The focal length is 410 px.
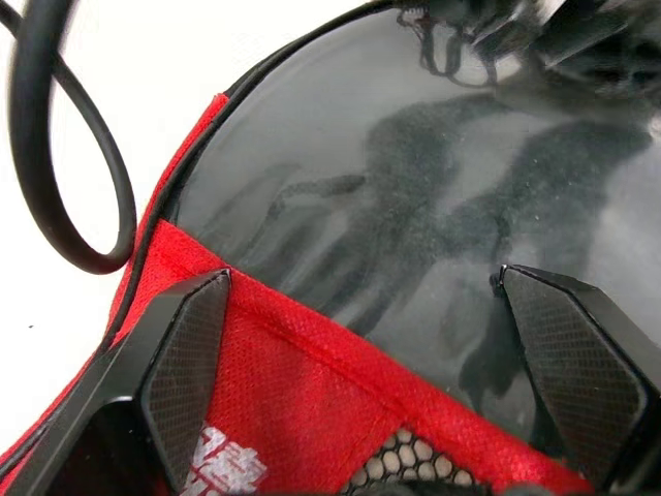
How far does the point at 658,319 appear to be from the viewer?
96 millimetres

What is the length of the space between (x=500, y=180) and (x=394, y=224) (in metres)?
0.03

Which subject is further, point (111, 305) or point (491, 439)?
point (111, 305)

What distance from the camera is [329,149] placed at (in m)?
0.12

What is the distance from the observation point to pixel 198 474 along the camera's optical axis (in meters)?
0.09

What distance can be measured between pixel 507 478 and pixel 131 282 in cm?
10.3

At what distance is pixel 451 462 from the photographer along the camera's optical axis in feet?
0.28

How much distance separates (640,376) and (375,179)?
76 millimetres

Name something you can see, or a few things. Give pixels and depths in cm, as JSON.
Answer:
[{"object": "case", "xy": [309, 414], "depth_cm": 9.0}]

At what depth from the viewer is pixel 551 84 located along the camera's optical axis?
0.12 metres

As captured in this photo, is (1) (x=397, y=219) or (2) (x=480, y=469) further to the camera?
(1) (x=397, y=219)

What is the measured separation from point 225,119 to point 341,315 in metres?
0.08

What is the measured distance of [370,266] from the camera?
108 mm

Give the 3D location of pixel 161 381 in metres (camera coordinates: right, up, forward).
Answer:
(-0.026, -0.021, 0.065)

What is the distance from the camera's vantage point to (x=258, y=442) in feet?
0.29

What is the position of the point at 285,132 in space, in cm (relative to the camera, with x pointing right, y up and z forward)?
(-1.2, 3.6, 12.3)

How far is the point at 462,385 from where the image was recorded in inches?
3.65
